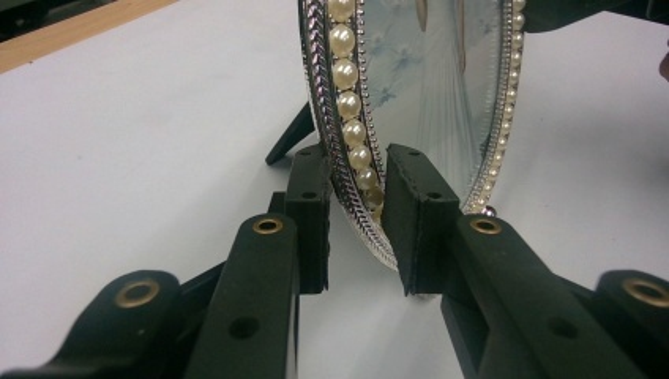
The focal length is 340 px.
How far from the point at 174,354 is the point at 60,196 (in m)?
0.191

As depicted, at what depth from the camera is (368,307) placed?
0.159m

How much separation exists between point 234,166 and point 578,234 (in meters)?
0.205

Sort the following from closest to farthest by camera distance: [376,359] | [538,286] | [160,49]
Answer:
[538,286] < [376,359] < [160,49]

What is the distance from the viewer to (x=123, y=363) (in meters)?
0.047

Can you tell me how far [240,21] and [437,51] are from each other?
30.2cm

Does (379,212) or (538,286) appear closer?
(538,286)

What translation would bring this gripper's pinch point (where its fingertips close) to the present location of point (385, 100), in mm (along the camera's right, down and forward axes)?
(12, -24, 1)

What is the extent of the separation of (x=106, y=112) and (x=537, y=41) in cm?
40.6

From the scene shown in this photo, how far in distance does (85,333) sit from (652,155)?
32.3cm

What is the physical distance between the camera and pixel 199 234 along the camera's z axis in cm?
18.1

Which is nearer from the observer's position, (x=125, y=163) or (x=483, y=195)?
(x=483, y=195)

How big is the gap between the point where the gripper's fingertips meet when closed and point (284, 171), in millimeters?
113

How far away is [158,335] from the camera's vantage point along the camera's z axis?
0.166 ft

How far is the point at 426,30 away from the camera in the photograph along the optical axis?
0.124 meters

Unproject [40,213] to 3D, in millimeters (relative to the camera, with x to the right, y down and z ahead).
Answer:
(-161, 13, 185)

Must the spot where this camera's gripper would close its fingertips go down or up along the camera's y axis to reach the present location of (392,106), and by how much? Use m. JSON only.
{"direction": "up", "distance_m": 0.023}

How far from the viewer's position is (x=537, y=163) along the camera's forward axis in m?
0.229

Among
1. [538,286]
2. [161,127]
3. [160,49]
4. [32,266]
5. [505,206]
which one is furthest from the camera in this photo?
[160,49]

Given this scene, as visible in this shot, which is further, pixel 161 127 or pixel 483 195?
pixel 161 127

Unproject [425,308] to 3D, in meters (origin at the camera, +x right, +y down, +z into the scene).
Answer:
(0.042, 0.055, 0.159)

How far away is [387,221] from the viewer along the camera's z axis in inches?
3.95

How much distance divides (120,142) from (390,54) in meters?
0.199

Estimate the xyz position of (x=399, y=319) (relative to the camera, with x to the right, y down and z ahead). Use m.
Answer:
(0.030, 0.059, 0.155)

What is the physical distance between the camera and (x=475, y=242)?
0.228 ft

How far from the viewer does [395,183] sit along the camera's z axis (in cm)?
9.3

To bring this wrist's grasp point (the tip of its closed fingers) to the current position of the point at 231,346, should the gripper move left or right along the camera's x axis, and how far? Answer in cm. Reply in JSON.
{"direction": "left", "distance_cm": 1.9}
